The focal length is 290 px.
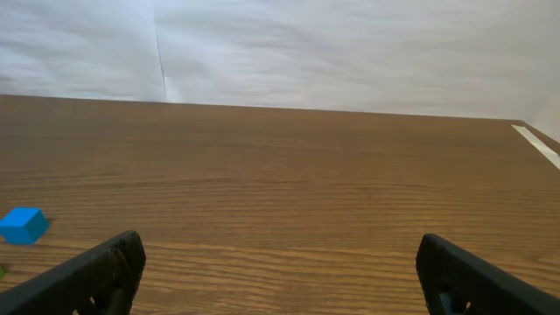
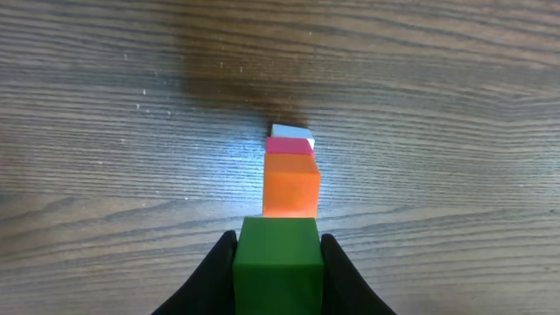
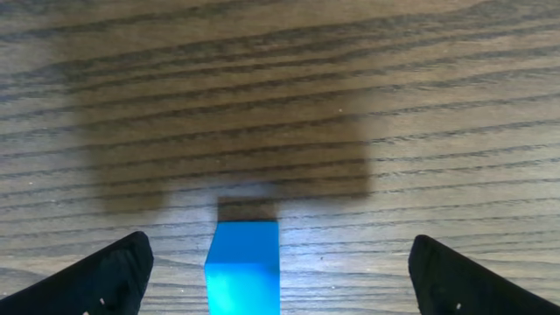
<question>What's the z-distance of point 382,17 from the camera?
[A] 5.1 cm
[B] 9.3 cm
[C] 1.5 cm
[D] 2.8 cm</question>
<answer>B</answer>
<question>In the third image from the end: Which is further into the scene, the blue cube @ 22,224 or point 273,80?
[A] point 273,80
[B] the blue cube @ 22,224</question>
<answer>A</answer>
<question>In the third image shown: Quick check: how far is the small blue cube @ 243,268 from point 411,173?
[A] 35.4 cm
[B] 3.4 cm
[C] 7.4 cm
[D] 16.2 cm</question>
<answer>C</answer>
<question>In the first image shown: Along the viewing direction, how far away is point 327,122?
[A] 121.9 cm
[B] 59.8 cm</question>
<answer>B</answer>
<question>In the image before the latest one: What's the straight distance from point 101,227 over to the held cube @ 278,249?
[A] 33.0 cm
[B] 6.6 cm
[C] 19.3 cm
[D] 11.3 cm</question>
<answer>C</answer>
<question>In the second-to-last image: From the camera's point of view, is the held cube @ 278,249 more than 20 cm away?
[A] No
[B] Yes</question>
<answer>A</answer>
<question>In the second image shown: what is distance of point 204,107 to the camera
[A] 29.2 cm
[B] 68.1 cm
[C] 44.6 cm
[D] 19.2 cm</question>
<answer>D</answer>
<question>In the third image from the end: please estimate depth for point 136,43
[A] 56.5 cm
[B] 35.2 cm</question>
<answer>A</answer>
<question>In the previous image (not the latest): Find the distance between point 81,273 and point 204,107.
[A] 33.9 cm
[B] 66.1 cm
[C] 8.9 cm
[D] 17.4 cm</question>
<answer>D</answer>
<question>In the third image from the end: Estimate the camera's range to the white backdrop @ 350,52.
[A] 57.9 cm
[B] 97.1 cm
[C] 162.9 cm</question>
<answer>A</answer>
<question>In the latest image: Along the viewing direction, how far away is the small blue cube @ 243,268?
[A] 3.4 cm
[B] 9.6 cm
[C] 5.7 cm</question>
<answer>B</answer>
